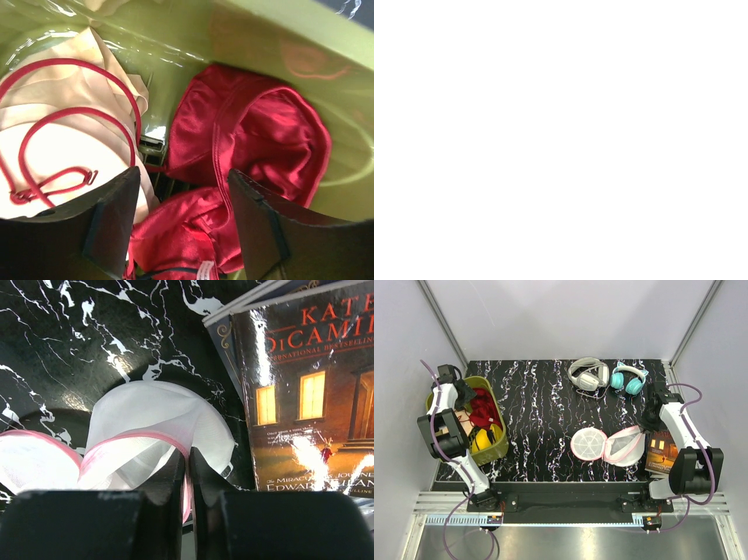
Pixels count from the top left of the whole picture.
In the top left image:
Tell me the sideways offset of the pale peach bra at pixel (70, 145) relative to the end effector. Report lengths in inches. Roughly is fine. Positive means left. 3
